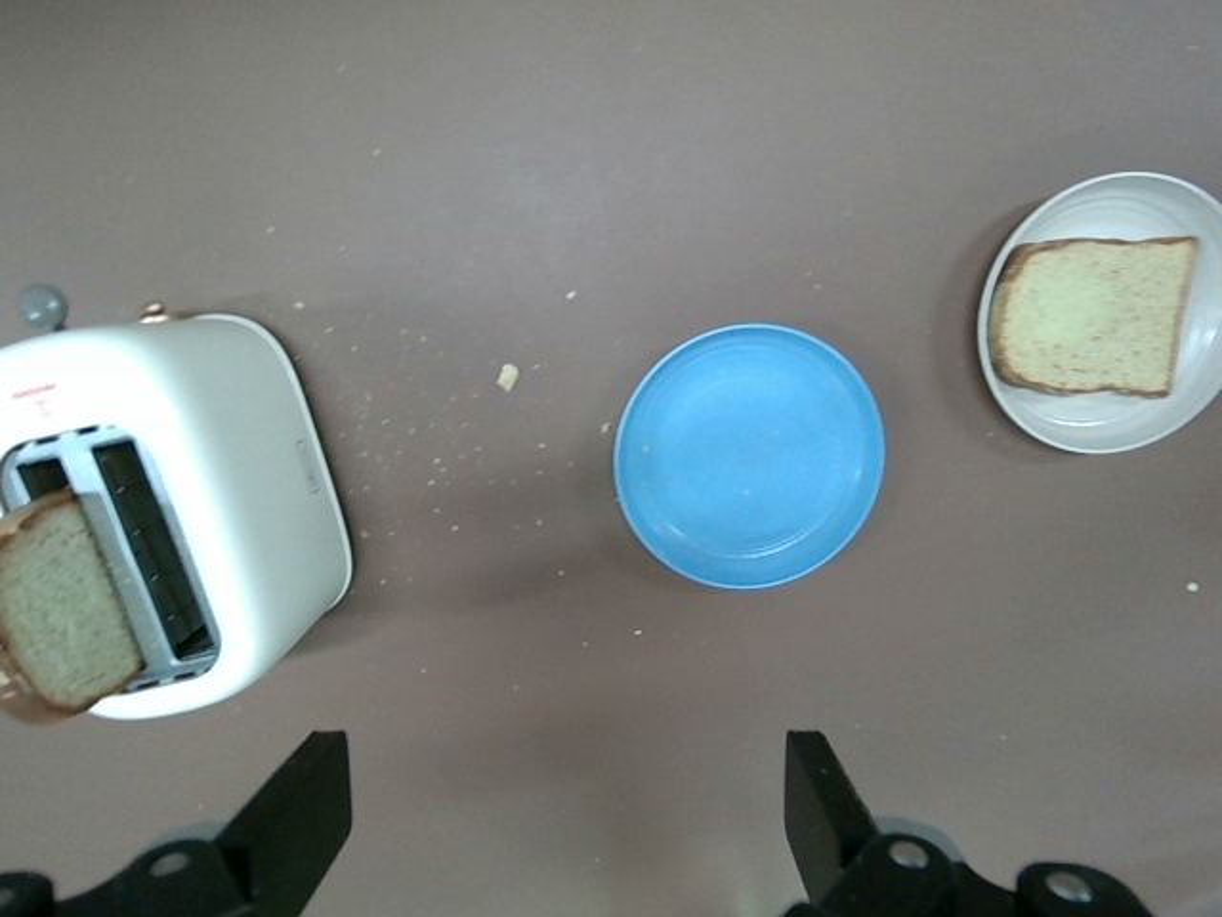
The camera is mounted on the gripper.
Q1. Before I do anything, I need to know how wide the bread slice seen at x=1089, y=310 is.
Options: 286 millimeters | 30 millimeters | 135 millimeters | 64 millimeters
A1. 135 millimeters

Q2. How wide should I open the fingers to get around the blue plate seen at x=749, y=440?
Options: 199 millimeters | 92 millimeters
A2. 199 millimeters

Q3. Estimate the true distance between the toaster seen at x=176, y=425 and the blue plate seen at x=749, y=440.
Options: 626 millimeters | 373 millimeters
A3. 373 millimeters

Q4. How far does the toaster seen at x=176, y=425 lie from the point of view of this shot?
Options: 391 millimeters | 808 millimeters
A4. 391 millimeters

